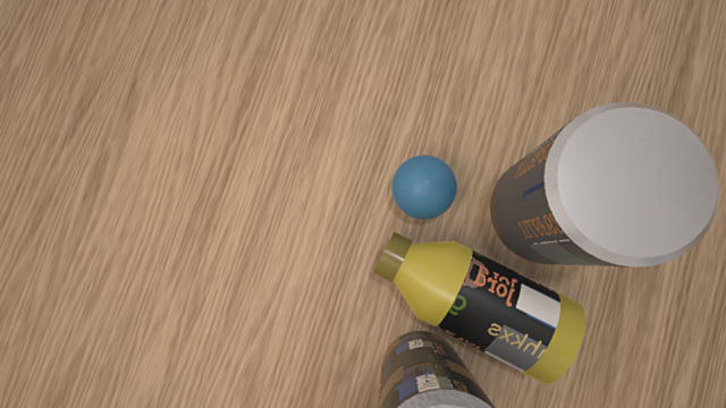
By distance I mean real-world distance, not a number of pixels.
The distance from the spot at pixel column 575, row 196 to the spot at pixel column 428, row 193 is 0.090 meters.
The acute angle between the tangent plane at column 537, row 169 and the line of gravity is 0 degrees.
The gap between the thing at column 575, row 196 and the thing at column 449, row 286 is 0.013 meters.
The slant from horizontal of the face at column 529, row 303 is 26 degrees.
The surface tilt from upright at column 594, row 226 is 90 degrees.
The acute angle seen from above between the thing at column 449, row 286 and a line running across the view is 27 degrees.
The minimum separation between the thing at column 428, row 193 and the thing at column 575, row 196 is 0.026 meters.
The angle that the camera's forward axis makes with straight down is 9 degrees.
